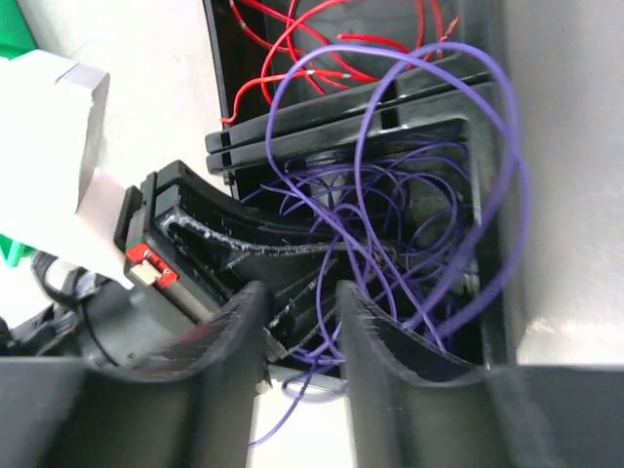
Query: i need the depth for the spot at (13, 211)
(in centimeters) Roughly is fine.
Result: 12 cm
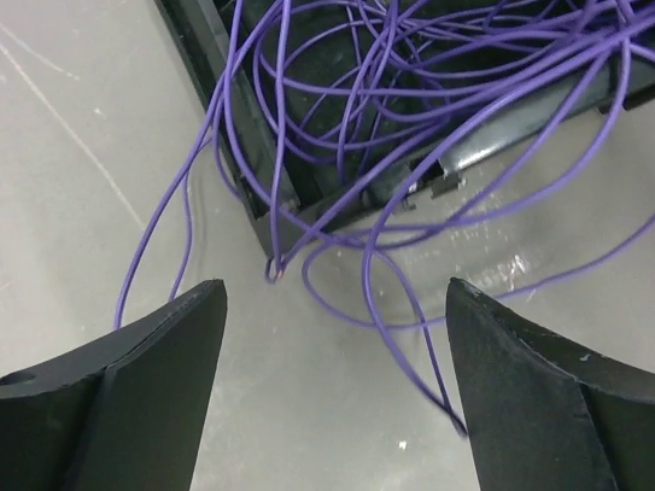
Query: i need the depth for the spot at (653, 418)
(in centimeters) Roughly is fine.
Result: 5 cm
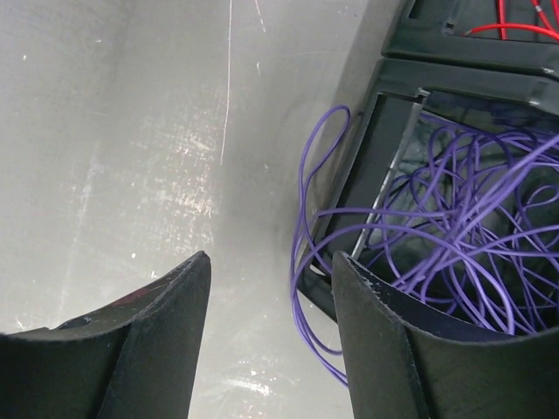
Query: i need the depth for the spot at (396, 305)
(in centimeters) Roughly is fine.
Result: 9 cm
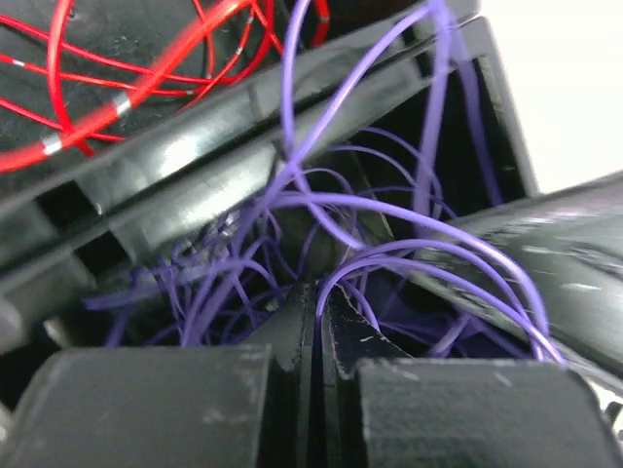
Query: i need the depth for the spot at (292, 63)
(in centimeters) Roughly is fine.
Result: 8 cm
